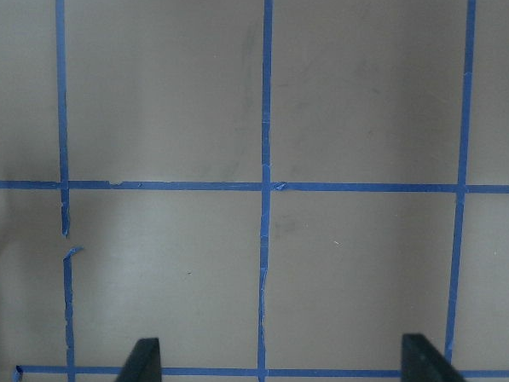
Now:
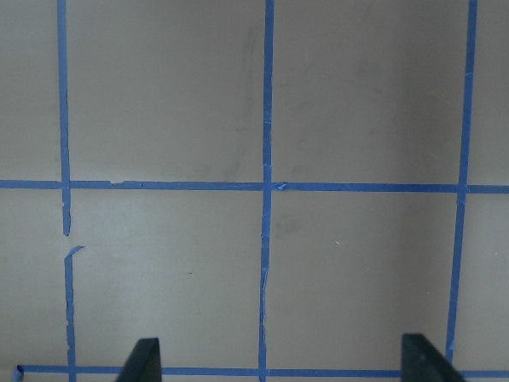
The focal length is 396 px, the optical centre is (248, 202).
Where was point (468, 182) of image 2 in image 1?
[467, 182]
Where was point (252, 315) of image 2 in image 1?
[251, 316]
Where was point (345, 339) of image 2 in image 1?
[344, 339]
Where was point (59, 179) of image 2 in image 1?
[57, 180]
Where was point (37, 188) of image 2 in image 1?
[36, 188]
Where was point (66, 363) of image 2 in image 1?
[65, 363]
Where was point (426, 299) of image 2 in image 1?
[425, 299]
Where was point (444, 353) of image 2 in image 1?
[444, 353]
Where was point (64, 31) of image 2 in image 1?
[62, 31]
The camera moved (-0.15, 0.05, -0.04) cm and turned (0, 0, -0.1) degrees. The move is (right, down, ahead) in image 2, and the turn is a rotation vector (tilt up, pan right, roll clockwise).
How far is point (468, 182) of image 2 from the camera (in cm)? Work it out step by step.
Same point in image 1: (467, 182)
Lens distortion: small
With the camera's turn undone = (467, 182) rotated by (0, 0, 0.1) degrees = (467, 182)
Parallax in x = 467 − 468 = -1 px, too small to triangulate
Depth ≈ 47.9 cm
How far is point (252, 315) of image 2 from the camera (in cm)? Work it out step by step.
Same point in image 1: (251, 316)
Lens distortion: small
With the camera's turn undone = (251, 316) rotated by (0, 0, 0.1) degrees = (251, 316)
Parallax in x = 251 − 252 = -1 px, too small to triangulate
Depth ≈ 49.8 cm
